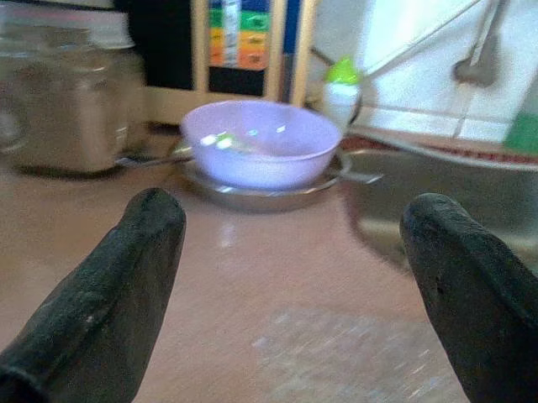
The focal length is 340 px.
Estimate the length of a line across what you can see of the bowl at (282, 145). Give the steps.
Real size ~ 12.6 cm
Edges: (185, 140), (336, 149)
Apparent size = sqrt((336 - 185)**2 + (149 - 140)**2) = 151 px
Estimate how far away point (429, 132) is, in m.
0.581
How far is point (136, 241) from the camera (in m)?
0.072
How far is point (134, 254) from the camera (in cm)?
6.9
